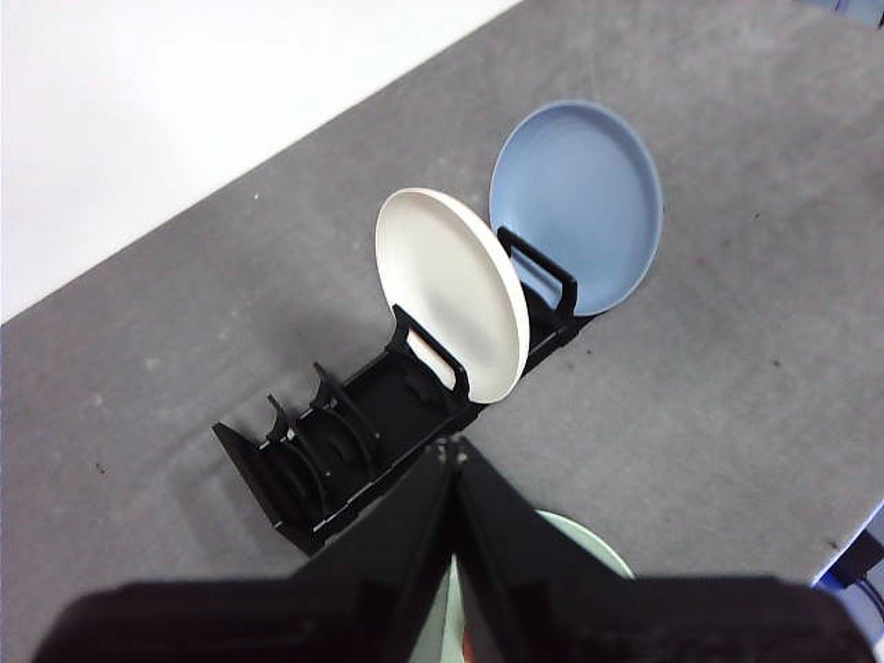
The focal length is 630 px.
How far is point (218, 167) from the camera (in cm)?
82.9
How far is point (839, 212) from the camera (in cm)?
65.3
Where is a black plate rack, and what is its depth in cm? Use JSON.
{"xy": [326, 459], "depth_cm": 57.6}
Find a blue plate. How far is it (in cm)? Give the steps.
Position in the image: (575, 183)
Edge pixels: (535, 246), (641, 144)
Apparent span = sqrt((641 - 535)**2 + (246 - 144)**2) = 147 px
Real span ~ 14.5 cm
Depth = focal length * real span / apparent span = 630 * 14.5 / 147 = 62.1 cm
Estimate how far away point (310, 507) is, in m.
0.553
